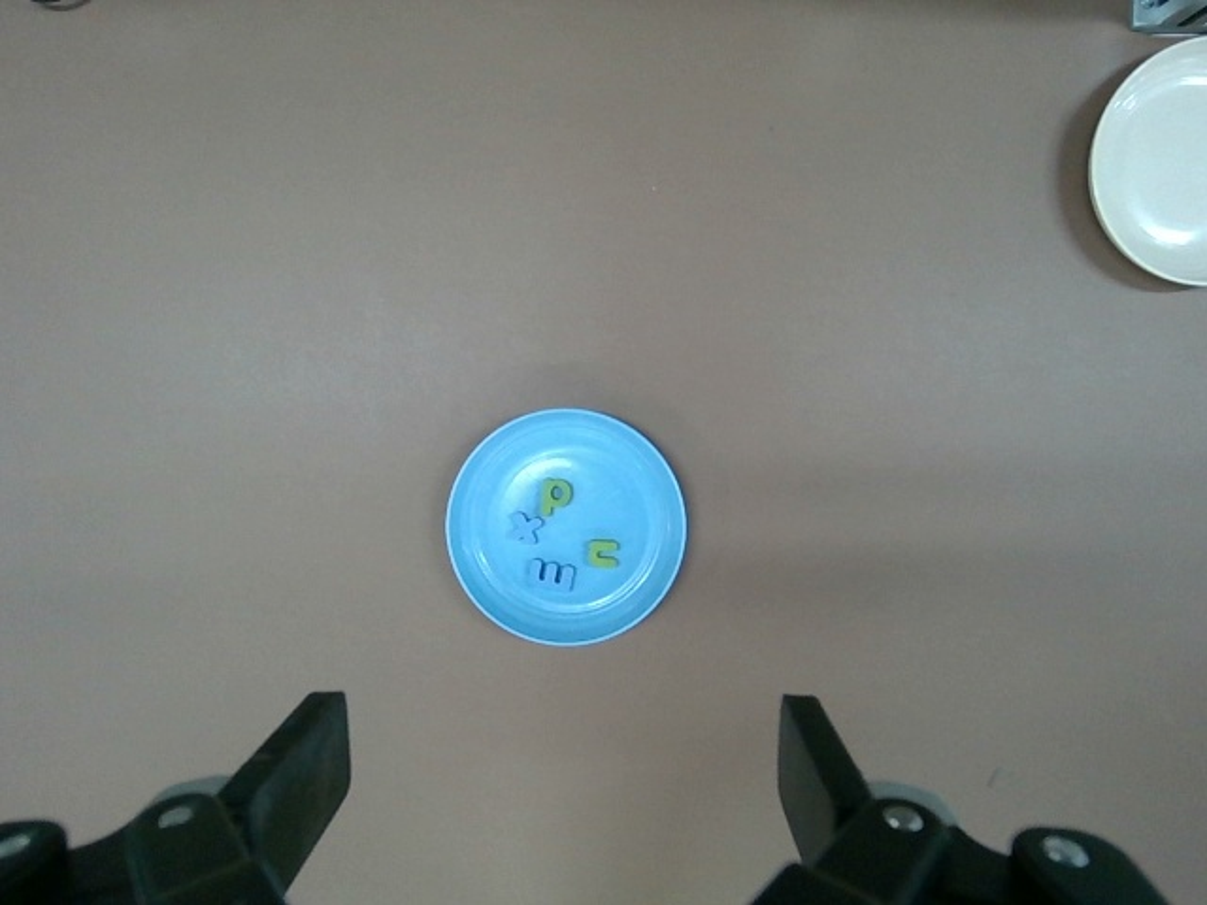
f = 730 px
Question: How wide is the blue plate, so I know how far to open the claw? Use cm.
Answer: Approximately 19.9 cm.

